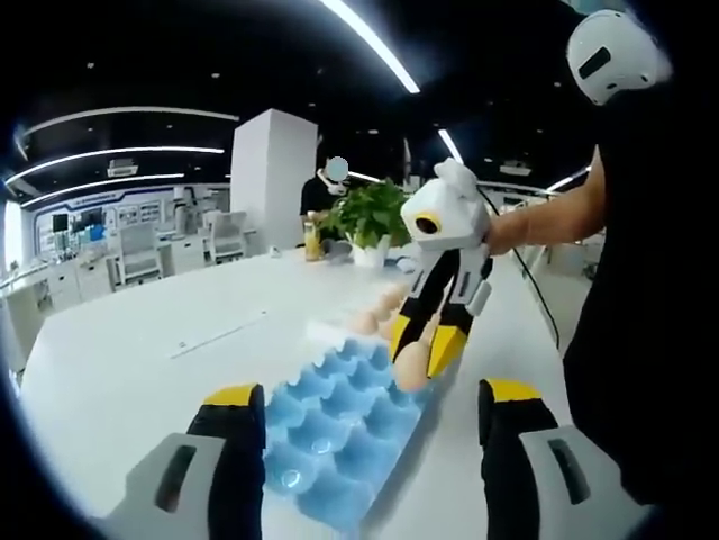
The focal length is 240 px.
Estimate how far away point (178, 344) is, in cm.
31.6
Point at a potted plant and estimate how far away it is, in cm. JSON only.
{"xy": [365, 216], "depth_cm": 79.1}
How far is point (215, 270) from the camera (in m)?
0.82
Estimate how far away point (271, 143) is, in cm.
280.5
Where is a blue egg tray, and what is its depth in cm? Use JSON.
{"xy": [340, 426], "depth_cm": 18.1}
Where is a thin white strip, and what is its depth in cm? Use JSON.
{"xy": [183, 149], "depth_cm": 329.4}
